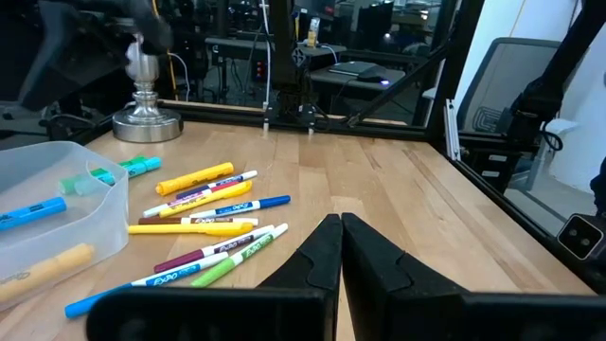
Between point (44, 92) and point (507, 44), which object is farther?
point (507, 44)

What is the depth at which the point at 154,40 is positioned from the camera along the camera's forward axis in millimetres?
235

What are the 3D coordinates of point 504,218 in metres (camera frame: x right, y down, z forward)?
(0.309, 0.070, 0.472)

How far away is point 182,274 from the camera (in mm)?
298

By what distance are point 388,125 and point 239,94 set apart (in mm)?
1597

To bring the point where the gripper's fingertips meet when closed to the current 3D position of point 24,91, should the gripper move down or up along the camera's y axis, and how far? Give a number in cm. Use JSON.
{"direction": "up", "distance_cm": 8.0}

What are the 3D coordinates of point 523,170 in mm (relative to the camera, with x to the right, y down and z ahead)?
(624, -10, 872)

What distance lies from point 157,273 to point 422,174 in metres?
0.485

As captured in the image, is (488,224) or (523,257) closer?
(523,257)

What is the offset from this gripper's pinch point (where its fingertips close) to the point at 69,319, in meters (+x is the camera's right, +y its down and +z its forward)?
(-0.201, 0.099, 0.136)

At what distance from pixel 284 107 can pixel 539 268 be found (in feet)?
1.837

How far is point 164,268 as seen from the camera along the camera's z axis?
0.981ft

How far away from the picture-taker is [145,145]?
580 mm

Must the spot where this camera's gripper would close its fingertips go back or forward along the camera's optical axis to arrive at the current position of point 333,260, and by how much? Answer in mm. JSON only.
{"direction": "back", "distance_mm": 40}

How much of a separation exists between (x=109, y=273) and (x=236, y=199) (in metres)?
0.182

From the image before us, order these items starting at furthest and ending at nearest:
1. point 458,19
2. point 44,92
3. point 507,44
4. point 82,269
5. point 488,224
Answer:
point 507,44
point 458,19
point 488,224
point 82,269
point 44,92

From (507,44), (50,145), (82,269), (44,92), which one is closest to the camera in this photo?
(44,92)

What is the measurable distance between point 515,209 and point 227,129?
1.941 ft

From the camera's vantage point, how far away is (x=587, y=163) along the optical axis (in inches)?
82.60

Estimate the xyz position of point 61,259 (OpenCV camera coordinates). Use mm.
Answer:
(-217, 76, 268)

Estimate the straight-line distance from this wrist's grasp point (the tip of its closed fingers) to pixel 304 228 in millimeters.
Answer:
288

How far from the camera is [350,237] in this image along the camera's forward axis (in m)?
0.086

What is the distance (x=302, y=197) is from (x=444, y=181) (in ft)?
0.949

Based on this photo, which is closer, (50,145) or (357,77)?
(50,145)

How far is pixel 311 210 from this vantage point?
0.435 meters

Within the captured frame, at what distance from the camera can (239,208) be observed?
406mm

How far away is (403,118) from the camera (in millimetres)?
851
